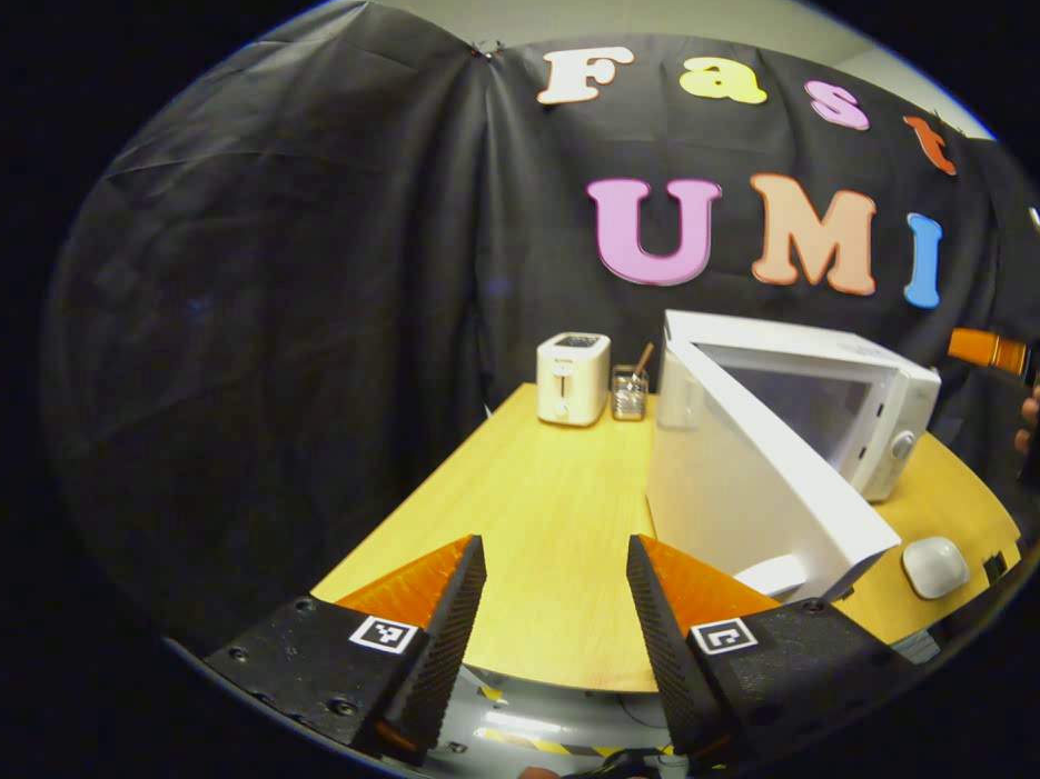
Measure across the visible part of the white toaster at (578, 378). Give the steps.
Real size ≈ 13.0 cm
Opposite edges: (536, 377), (607, 380)
Size in the image = √((607 − 536)² + (380 − 377)²) = 71 px
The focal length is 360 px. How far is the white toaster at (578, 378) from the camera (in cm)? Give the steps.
Distance = focal length × real size / size in the image = 360 × 13.0 / 71 = 65.9 cm
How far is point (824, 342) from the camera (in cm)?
41.0
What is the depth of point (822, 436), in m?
0.444
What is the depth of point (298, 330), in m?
0.440
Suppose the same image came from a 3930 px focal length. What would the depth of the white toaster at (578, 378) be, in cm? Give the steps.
Distance = focal length × real size / size in the image = 3930 × 13.0 / 71 = 719.6 cm
